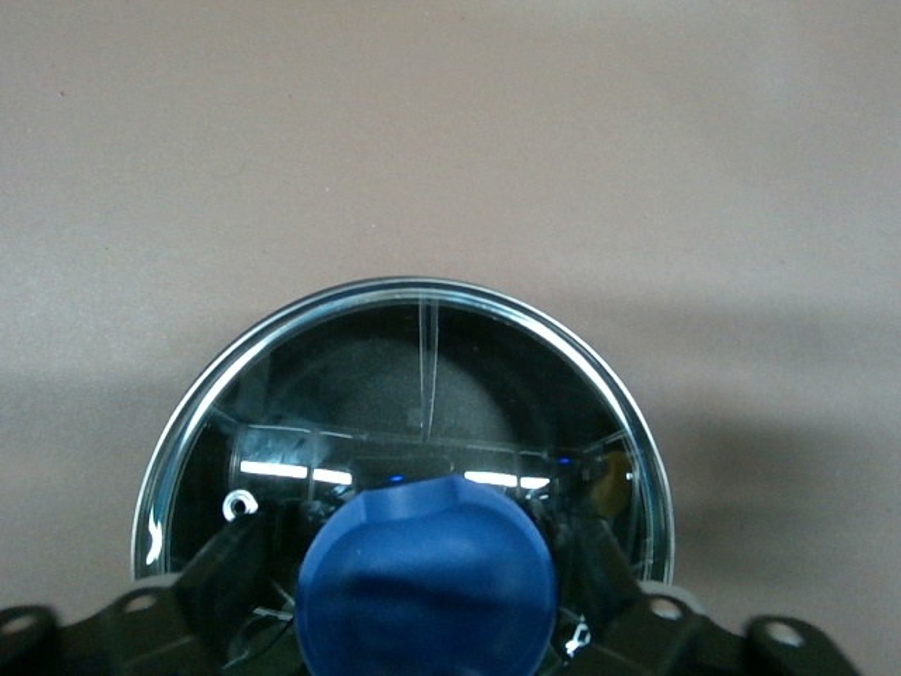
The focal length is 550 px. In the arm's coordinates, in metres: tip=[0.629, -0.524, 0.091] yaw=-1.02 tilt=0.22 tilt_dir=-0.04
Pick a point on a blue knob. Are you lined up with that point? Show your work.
Blue knob: pixel (421, 580)
Where the gripper would land: (420, 550)
Gap right in the picture ~ -0.002 m
Gap up in the picture ~ 0.005 m, ignoring height (the point only appears below the landing spot because of the viewpoint)
Picture right, in the arm's axes = (cos(yaw), sin(yaw)) = (cos(-1.02), sin(-1.02)) = (0.523, -0.852)
Picture up, in the arm's axes = (-sin(yaw), cos(yaw)) = (0.852, 0.523)
Move = gap right * picture right + gap up * picture up = -0.002 * (0.523, -0.852) + 0.005 * (0.852, 0.523) = (0.003, 0.004) m
New position = tip + move = (0.629, -0.524) + (0.003, 0.004) = (0.632, -0.520) m
Distance to move = sqrt(0.003**2 + 0.004**2) = 0.005 m
Lined up (within 0.02 m)? 0.005 < 0.02, so yes
